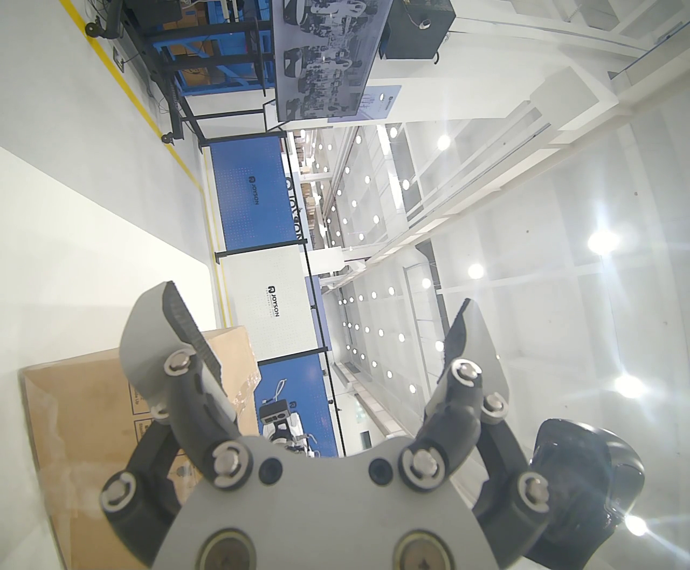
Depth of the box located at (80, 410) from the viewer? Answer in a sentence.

Measured from the camera, the box located at (80, 410) is 21 centimeters away.

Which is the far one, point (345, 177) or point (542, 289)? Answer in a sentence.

Between point (542, 289) and point (345, 177), the one that lies farther from the camera is point (345, 177).

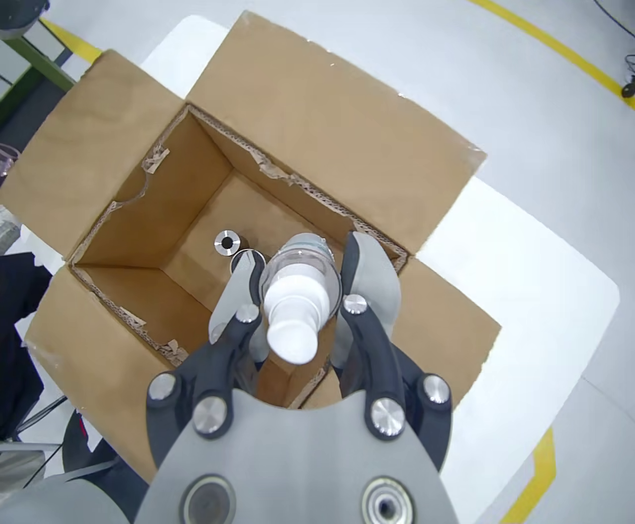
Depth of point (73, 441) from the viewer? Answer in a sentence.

Measured from the camera, point (73, 441) is 60 centimeters away.

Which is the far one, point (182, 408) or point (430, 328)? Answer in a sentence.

Between point (430, 328) and point (182, 408), the one that lies farther from the camera is point (430, 328).

